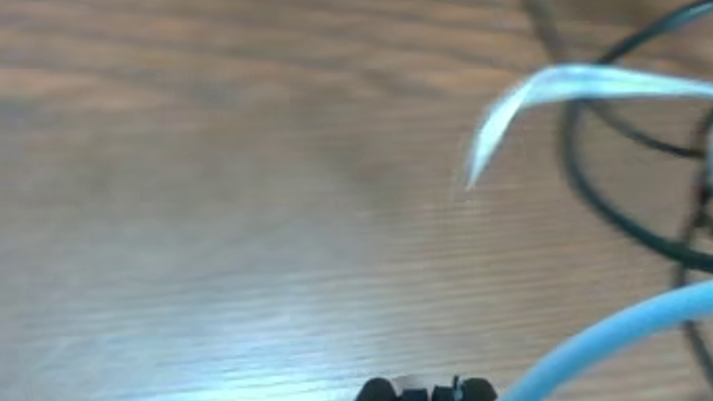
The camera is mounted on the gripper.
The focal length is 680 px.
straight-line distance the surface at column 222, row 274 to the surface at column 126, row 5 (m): 0.121
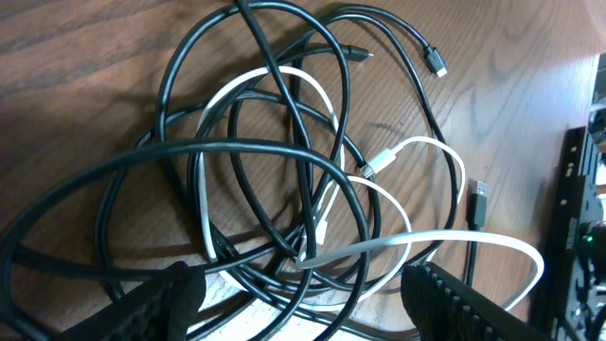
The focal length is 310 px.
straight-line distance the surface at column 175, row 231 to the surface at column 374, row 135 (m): 0.145
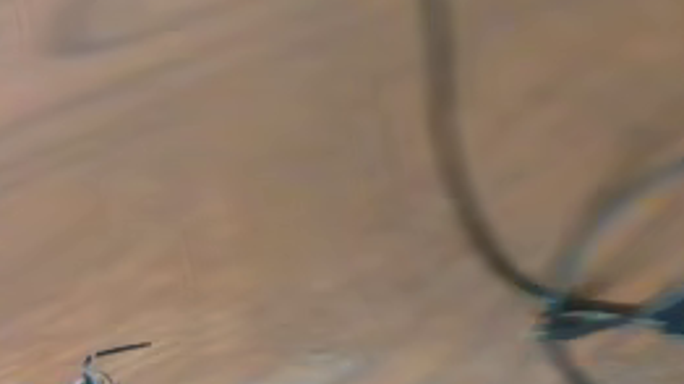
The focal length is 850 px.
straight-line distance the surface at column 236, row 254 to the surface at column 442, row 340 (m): 0.113
